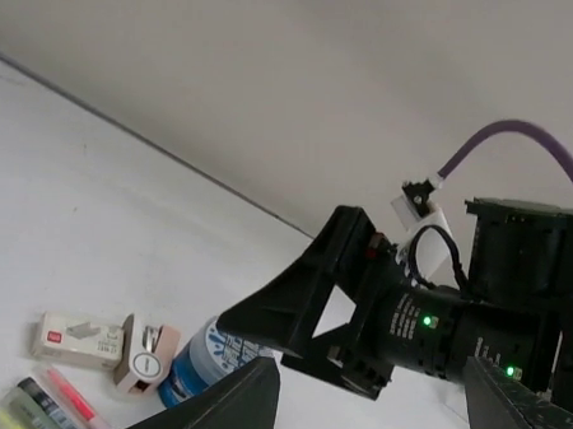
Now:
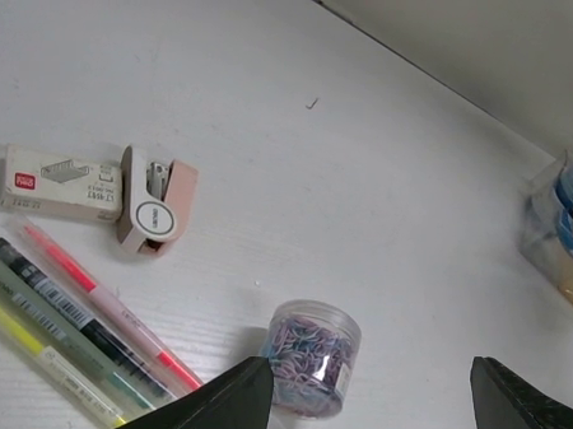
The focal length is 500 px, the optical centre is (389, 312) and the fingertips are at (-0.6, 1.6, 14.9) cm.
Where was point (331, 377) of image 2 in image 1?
out of view
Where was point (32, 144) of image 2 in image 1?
[62, 312]
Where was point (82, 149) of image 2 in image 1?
[96, 317]
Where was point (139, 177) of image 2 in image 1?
[137, 335]
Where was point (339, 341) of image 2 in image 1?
out of view
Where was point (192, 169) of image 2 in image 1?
[176, 332]
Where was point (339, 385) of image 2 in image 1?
out of view
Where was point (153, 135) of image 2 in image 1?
[147, 309]
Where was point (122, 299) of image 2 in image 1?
[113, 426]
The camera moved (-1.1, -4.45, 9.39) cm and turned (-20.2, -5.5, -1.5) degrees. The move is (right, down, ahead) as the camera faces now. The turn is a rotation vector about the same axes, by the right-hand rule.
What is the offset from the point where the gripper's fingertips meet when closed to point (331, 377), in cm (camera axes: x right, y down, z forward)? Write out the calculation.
Match in image 1: out of view, so can't triangulate
Depth by eye ≈ 28.6 cm
Right of the camera = (x − centre x) × depth / focal length = (331 − 389) × 28.6 / 500 = -3.3 cm
Down from the camera = (y − centre y) × depth / focal length = (377 − 312) × 28.6 / 500 = 3.7 cm
Offset = (right, down, depth) − fingertips = (-3.3, 3.7, 28.6) − (-0.6, 1.6, 14.9) = (-2.7, 2.1, 13.7) cm
Between the fingers? no
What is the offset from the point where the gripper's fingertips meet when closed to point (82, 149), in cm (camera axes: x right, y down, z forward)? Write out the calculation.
Match in image 1: (96, 317)
Lens distortion: small
Corrected for the turn = (96, 317) rotated by (20.2, 5.5, 1.5) degrees = (144, 131)
Shift in x = 144 − 82 = 62 px
Pixels from centre = 144 − 389 = -245 px
Depth = (focal length × move right − pixels from centre × move ahead) / shift = (500 × (-1.1) − (-245) × 9.39) / 62 = (-550 − (-2300.55)) / 62 = 1750.55 / 62 = 28.2 cm
Right of the camera ≈ -17.6 cm
Down from the camera ≈ -9.3 cm
Offset = (right, down, depth) − fingertips = (-17.6, -9.3, 28.2) − (-0.6, 1.6, 14.9) = (-17.0, -10.9, 13.3) cm
Between the fingers? no
